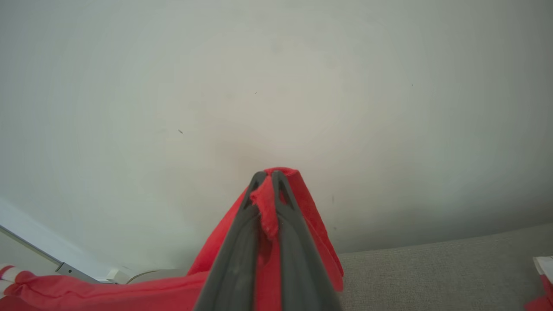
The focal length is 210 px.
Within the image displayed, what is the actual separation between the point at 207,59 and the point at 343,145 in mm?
207

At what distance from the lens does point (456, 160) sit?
0.29 m

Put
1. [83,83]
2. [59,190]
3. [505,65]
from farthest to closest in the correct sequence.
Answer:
1. [59,190]
2. [83,83]
3. [505,65]

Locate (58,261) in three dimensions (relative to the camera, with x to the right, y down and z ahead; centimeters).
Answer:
(-65.6, 32.2, 60.6)

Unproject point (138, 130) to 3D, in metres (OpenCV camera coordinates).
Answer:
(-0.210, -0.038, 0.321)

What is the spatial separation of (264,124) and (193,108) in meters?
0.10

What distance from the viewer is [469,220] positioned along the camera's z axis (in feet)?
1.16

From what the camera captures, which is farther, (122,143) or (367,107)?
(122,143)

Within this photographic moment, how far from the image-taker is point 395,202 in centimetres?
34.8

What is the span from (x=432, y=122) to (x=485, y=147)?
8.8 centimetres

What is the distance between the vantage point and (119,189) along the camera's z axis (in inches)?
15.83

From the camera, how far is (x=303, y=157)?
1.037 feet

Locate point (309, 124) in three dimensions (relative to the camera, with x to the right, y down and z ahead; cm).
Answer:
(4.6, -4.0, 28.4)

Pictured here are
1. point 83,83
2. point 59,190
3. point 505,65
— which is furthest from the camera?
point 59,190

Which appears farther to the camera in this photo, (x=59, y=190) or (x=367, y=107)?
(x=59, y=190)

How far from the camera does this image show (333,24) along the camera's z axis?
0.707 feet

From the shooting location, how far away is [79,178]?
1.307ft

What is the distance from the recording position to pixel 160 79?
27.3 cm

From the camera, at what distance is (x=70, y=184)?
0.41 meters

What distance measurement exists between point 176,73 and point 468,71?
0.34m

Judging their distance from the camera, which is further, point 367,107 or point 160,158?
point 160,158

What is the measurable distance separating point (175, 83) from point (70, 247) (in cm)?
62.0

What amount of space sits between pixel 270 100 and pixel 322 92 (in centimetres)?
6.5
